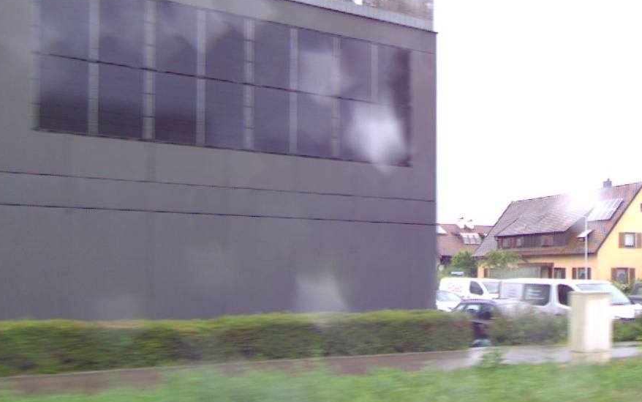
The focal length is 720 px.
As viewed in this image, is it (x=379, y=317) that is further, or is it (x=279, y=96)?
(x=279, y=96)

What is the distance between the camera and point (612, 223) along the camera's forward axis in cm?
5218

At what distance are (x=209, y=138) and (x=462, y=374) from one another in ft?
21.5

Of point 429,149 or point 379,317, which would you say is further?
point 429,149

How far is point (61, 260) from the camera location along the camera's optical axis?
39.0 ft

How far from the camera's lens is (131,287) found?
12363mm

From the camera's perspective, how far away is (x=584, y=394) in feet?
22.3

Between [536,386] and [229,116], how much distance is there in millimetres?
7916

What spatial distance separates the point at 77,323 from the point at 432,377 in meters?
5.27

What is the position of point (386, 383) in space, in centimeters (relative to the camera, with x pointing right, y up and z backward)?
(73, -193, -781)

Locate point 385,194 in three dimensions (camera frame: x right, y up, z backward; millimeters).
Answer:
(1336, 132, -14595)

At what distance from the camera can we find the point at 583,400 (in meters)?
6.52

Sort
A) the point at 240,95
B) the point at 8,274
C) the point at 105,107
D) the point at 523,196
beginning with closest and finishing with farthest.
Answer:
the point at 8,274 < the point at 105,107 < the point at 240,95 < the point at 523,196

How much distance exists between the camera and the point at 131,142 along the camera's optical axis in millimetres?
12504

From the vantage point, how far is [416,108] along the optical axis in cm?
1508

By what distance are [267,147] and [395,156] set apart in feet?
8.97

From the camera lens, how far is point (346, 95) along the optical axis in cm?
1433

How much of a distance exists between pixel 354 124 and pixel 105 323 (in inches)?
236

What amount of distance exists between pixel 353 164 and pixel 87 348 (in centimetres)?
606

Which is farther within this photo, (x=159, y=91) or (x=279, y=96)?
(x=279, y=96)

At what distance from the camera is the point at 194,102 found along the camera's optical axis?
13.0 meters

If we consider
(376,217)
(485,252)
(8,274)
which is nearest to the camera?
(8,274)

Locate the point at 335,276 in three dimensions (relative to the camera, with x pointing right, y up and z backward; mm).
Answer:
(315, -1410, -13964)
